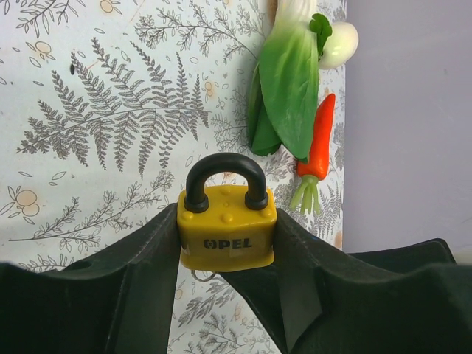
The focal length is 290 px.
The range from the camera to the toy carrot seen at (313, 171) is 389 millimetres.
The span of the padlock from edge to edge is 43 millimetres.
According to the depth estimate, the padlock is 122 millimetres from the camera.
